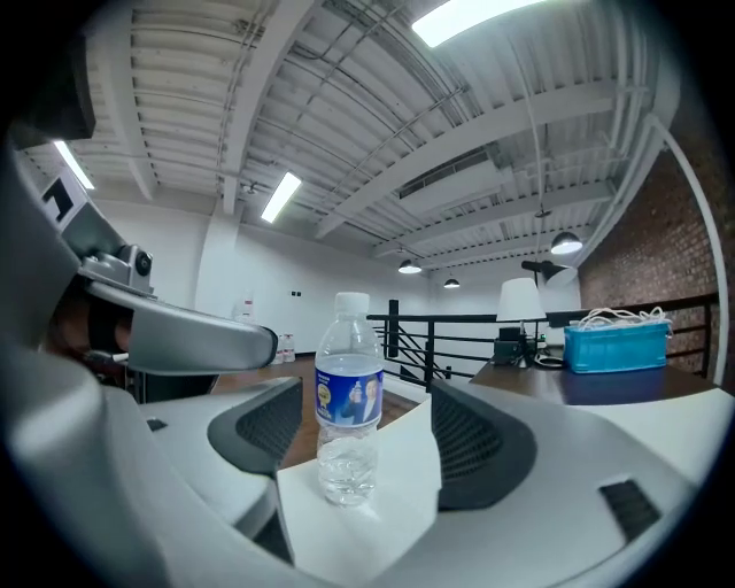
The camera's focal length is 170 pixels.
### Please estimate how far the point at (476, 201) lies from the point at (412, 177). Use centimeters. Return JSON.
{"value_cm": 147.0}

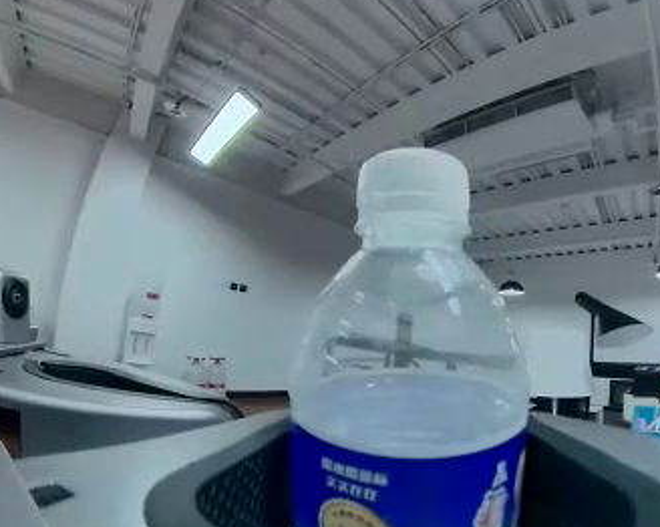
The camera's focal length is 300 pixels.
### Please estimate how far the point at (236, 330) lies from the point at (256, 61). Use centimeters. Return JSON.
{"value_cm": 272.6}

